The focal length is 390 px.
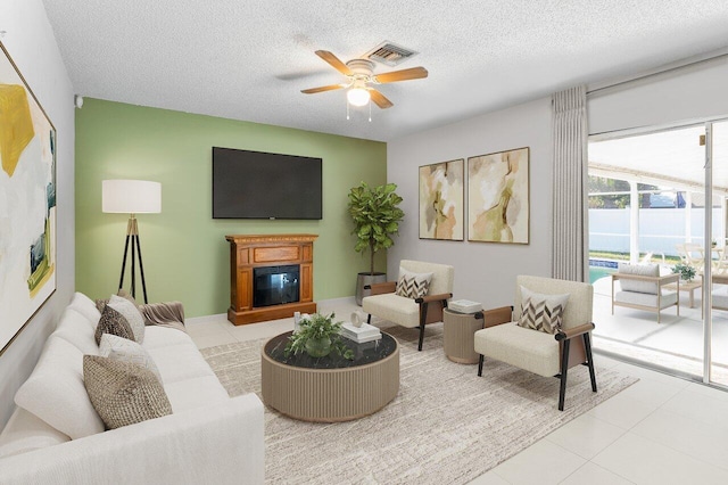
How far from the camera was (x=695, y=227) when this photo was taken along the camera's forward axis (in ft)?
11.5

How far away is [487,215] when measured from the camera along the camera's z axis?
5188 millimetres

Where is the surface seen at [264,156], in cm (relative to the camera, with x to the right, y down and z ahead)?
(-144, -124, 564)

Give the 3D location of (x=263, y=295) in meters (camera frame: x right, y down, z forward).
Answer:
(-1.40, 0.74, 5.43)

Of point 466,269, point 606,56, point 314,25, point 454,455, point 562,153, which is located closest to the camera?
point 454,455

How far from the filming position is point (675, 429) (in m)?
2.63

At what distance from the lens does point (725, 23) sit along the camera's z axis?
2.82 metres

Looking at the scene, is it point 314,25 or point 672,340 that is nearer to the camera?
point 314,25

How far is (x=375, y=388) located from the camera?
2738 millimetres

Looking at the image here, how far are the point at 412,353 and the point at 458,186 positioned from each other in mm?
2636

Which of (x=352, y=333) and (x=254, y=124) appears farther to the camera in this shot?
(x=254, y=124)

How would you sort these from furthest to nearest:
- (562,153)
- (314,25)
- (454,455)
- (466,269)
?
(466,269), (562,153), (314,25), (454,455)

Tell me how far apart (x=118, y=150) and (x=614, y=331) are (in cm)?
607

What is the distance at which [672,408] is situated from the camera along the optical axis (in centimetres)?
294

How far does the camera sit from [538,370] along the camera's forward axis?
2.93m

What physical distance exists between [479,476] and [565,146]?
11.5 ft

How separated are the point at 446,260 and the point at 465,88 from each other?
8.30ft

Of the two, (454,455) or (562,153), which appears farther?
(562,153)

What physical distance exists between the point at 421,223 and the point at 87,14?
15.6 feet

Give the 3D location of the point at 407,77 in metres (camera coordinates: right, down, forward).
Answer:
(0.36, -1.36, 3.23)

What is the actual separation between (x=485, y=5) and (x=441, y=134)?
326 centimetres

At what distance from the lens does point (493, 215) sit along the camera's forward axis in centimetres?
511

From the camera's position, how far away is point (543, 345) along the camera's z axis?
118 inches
